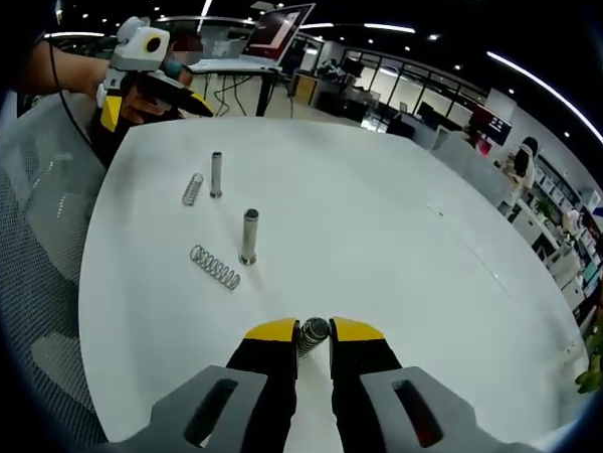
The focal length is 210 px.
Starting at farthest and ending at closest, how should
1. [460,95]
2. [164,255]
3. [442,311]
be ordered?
[460,95], [442,311], [164,255]

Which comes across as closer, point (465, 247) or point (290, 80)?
point (465, 247)

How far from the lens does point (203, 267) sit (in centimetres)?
17.6

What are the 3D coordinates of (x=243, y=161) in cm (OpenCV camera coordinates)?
(-9.7, -10.8, 33.6)

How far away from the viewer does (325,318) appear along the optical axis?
17.0 centimetres

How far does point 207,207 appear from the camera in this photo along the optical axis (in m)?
0.235

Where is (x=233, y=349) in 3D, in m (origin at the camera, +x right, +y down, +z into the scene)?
(-0.050, 0.090, 0.132)

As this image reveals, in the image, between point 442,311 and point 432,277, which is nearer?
point 442,311

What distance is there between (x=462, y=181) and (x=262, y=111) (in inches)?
36.46

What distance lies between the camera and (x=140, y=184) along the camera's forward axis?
0.234 meters

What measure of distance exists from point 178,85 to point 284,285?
0.304m

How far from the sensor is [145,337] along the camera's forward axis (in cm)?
11.3

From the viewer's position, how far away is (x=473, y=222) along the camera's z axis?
42.9cm

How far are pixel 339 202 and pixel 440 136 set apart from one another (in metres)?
2.316

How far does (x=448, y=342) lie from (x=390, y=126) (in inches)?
197.05

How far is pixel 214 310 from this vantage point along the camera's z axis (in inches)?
5.95

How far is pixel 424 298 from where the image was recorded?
20.9 centimetres

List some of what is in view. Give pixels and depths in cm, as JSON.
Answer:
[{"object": "spring", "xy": [314, 334], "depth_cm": 11.2}]
